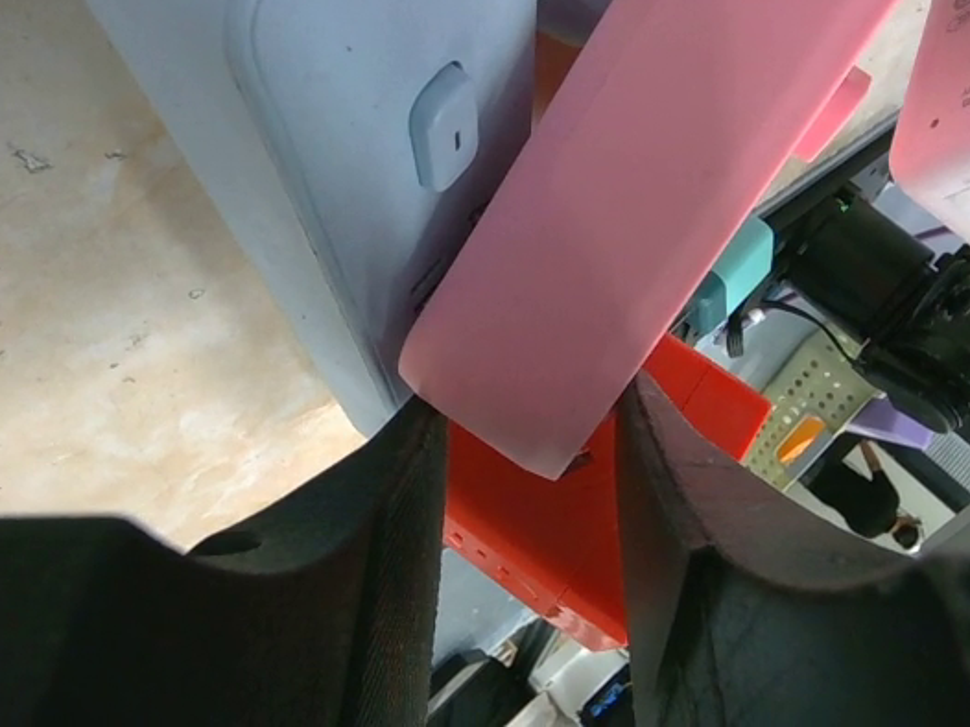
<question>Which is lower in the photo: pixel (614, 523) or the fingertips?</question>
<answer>pixel (614, 523)</answer>
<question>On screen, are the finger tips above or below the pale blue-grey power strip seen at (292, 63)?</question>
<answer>below</answer>
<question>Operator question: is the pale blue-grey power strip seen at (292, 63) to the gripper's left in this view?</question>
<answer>yes</answer>
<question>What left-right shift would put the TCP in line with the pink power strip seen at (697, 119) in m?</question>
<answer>0.021 to the right</answer>
